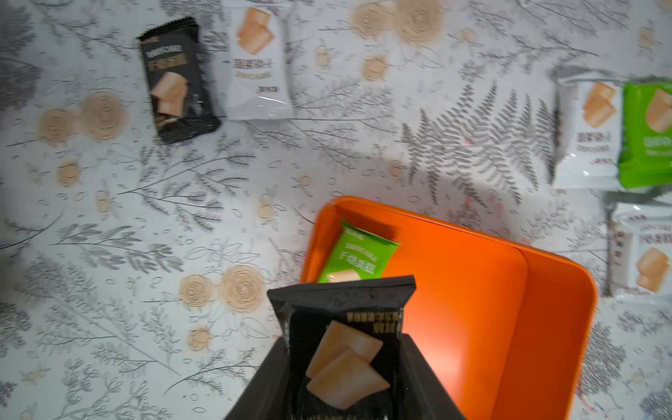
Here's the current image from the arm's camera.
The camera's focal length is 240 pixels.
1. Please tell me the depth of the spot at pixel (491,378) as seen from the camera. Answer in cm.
20.4 centimeters
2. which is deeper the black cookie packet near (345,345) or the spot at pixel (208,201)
the spot at pixel (208,201)
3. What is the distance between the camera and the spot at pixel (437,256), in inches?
8.0 inches
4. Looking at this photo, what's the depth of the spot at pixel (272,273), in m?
0.204 meters
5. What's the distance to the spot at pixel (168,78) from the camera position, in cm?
18.7 centimeters
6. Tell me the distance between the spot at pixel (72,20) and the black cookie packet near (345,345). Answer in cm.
32.2 centimeters
